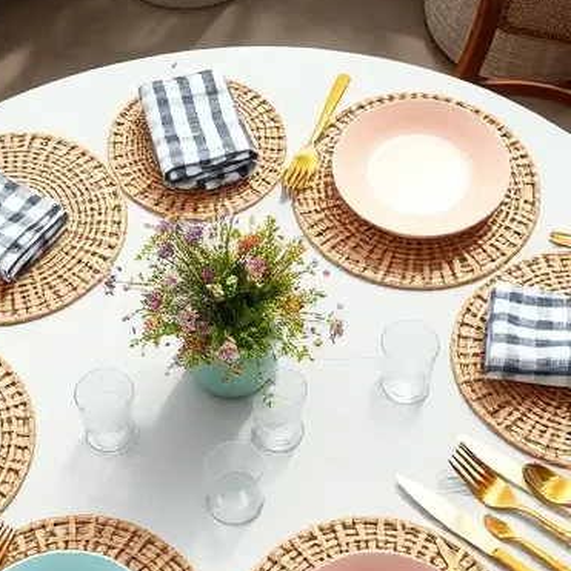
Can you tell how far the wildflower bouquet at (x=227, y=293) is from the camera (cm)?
205.6
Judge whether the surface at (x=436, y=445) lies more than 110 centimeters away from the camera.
yes
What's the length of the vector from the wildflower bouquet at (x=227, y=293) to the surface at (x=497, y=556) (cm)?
42.3
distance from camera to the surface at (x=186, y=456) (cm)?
217.8
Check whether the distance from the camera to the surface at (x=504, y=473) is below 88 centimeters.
no
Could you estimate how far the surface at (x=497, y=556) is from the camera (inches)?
81.9
